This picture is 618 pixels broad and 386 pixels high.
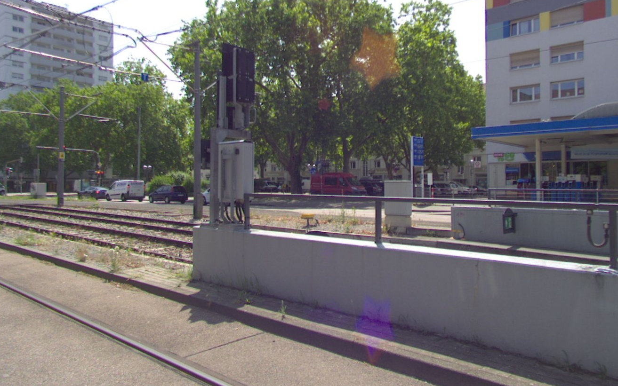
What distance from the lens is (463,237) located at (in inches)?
476

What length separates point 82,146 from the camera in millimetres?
68120

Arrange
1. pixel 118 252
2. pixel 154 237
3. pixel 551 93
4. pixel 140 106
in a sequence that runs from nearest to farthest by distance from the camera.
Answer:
pixel 118 252, pixel 154 237, pixel 551 93, pixel 140 106

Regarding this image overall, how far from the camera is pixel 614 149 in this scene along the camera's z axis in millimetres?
34034

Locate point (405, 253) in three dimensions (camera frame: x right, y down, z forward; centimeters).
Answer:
(252, 152, 1225)

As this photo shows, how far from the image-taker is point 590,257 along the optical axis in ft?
32.1

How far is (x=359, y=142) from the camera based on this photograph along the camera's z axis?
155 ft

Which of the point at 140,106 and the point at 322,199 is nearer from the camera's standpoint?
the point at 322,199

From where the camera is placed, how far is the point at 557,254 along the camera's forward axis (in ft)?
33.3

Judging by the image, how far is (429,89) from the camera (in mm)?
43316

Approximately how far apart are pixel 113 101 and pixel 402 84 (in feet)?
148

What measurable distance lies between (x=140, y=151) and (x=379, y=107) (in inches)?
1684

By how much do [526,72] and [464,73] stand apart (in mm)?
10783

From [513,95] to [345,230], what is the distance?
103ft

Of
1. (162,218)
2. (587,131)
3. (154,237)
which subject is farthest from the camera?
(587,131)

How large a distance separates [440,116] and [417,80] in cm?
894

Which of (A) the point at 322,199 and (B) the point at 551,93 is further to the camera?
(B) the point at 551,93

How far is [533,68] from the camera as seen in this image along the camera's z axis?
38017mm

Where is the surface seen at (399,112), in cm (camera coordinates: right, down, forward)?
(862, -744, 4424)

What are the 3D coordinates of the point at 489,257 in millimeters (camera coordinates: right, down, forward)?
(4180, 1458, 10833)

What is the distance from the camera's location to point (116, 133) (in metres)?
71.9

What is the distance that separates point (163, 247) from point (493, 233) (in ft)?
28.3

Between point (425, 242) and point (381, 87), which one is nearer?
point (425, 242)
